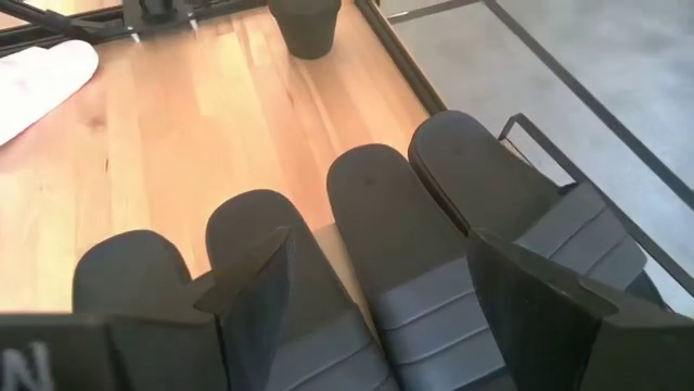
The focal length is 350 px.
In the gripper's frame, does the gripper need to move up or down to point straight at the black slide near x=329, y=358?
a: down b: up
a
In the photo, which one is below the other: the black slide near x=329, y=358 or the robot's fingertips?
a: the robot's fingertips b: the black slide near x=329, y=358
b
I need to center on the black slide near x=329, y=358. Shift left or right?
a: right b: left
b
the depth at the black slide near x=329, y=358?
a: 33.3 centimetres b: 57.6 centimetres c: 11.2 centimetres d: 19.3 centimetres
d
